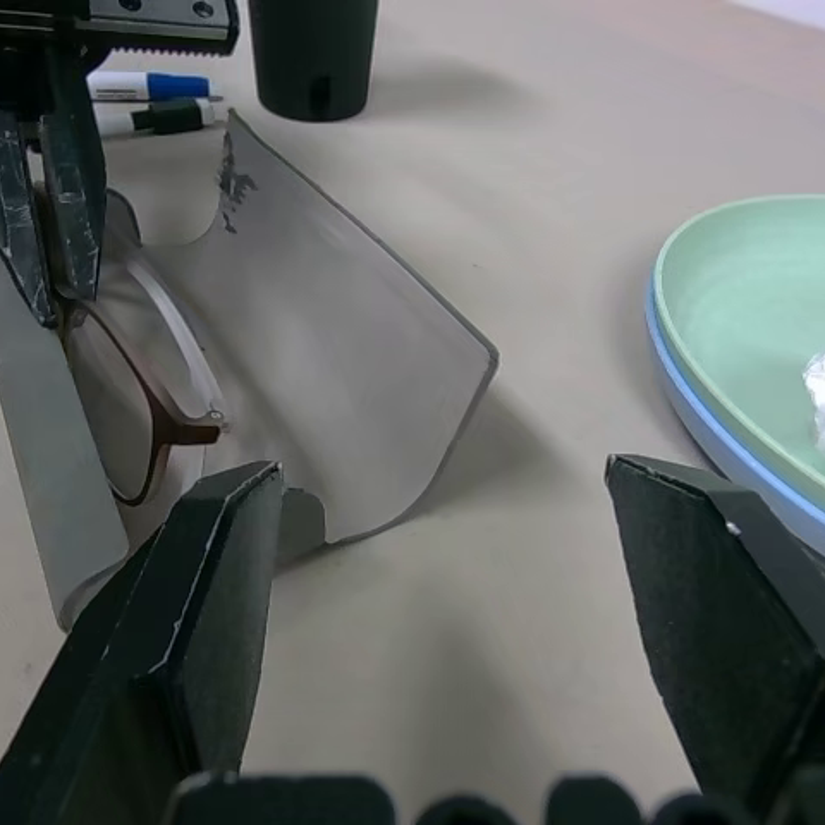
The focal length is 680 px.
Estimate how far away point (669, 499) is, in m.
0.08
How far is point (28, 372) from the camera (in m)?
0.15
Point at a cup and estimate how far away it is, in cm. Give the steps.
Location: (315, 52)
Edges: (255, 61), (370, 61)
Apparent span = 370 - 255 = 115 px
Physical span ≈ 5.0 cm
Depth = focal length * physical span / apparent span = 680 * 5.0 / 115 = 29.6 cm
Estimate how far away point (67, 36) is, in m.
0.18
